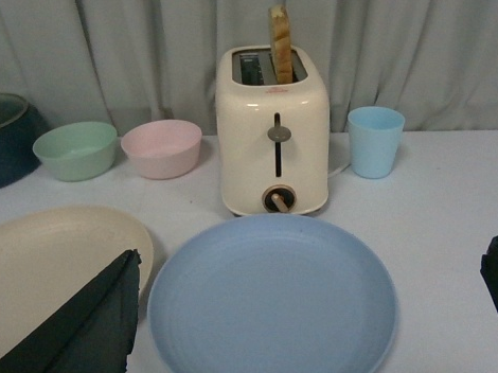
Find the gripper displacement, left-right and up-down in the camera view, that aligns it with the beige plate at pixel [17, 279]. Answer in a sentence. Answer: Jog 265 millimeters left and 263 millimeters down.
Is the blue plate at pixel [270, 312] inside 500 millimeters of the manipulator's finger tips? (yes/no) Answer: yes
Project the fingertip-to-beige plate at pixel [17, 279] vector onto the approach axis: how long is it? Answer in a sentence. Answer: I'd say 241 millimeters.
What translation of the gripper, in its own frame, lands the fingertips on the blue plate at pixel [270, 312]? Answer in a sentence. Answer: Move 1 millimeter right, 257 millimeters down and 196 millimeters forward.
